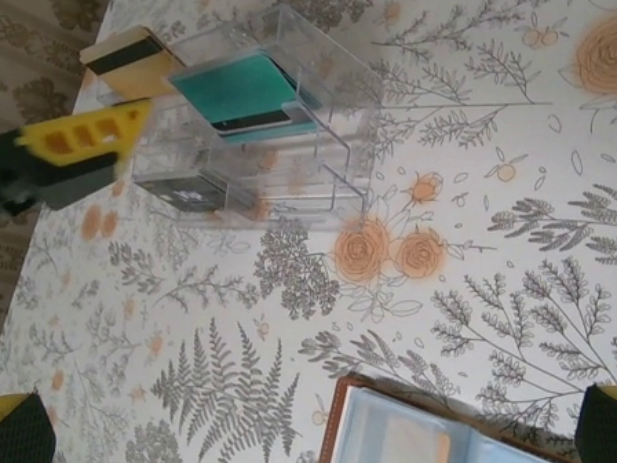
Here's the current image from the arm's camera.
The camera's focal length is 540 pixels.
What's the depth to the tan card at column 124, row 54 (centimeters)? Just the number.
36.3
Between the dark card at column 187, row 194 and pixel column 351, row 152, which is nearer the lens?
pixel column 351, row 152
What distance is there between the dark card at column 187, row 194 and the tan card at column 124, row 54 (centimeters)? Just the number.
11.2
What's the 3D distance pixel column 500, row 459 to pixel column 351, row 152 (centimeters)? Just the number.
19.9
